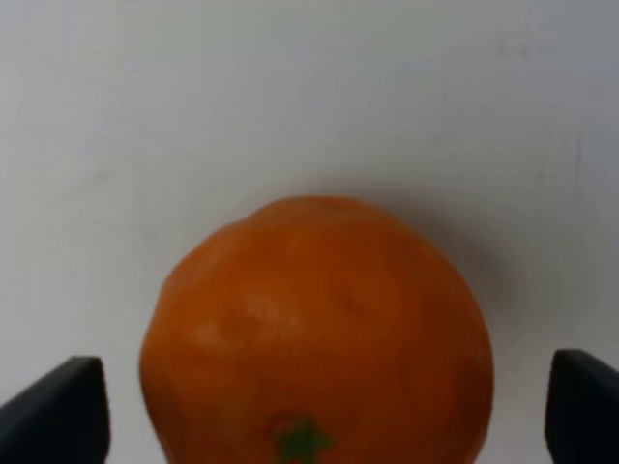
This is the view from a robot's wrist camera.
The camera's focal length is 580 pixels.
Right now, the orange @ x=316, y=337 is 2.5 centimeters from the gripper tips.
